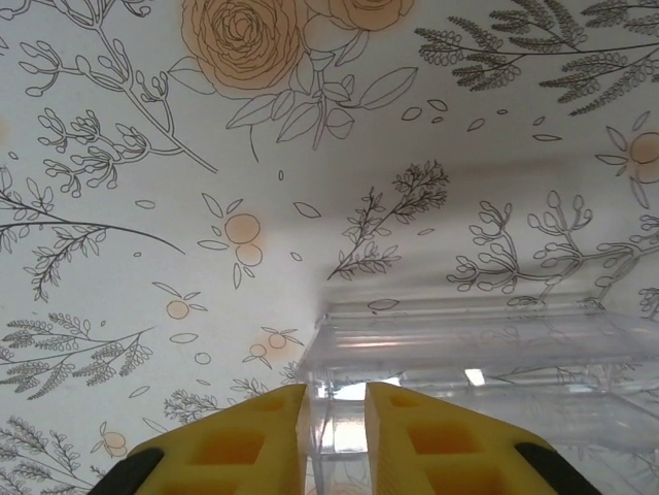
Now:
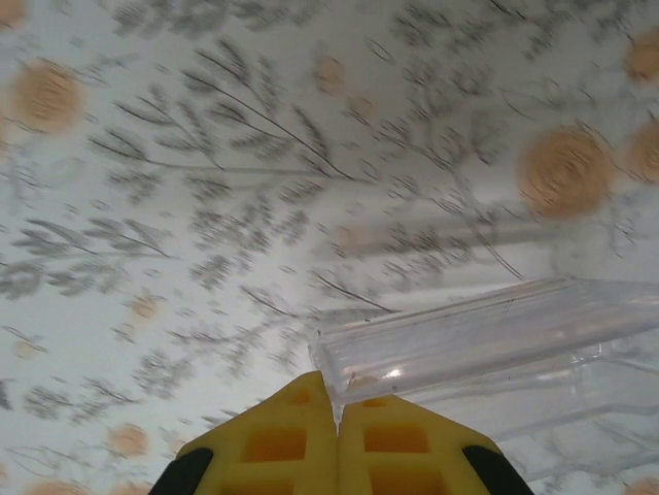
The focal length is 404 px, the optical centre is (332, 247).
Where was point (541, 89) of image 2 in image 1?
out of view
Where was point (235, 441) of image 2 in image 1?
on the gripper
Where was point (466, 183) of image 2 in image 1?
[118, 46]
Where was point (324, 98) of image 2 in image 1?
out of view
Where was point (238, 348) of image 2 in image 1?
out of view
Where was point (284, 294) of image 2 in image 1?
out of view
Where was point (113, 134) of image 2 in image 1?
out of view
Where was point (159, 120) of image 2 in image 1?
out of view
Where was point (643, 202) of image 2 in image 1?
[355, 59]
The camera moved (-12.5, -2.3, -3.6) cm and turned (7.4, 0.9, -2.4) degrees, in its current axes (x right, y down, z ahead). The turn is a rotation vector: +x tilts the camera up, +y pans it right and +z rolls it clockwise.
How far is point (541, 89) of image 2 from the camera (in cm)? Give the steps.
Match in image 1: out of view, so can't triangulate
Depth by eye ≈ 16.3 cm
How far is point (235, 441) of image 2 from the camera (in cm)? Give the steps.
Match in image 1: it moves with the camera, so can't triangulate
Depth by eye ≈ 6.5 cm
